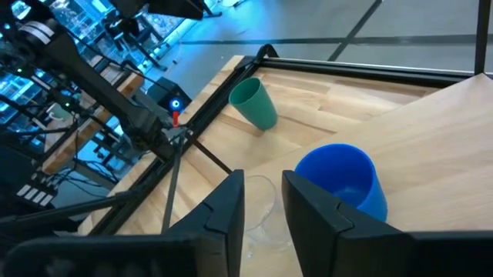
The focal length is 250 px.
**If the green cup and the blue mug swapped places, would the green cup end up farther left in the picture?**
No

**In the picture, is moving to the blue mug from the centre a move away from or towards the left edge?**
Away from

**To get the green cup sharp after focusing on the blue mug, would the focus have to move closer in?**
No

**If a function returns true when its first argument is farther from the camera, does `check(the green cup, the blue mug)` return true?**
Yes

